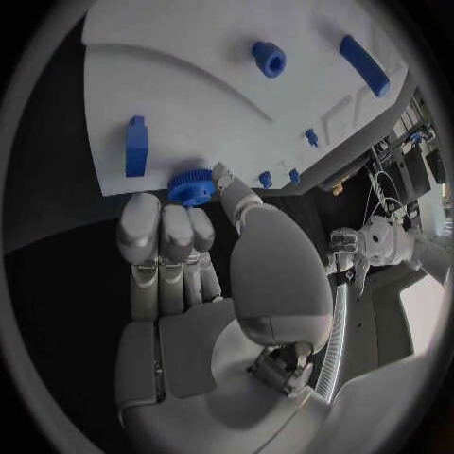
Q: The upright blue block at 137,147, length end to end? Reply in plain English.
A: It's about 3.3 centimeters long.
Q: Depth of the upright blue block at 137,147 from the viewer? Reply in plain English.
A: Roughly 5.4 centimeters from the viewpoint.
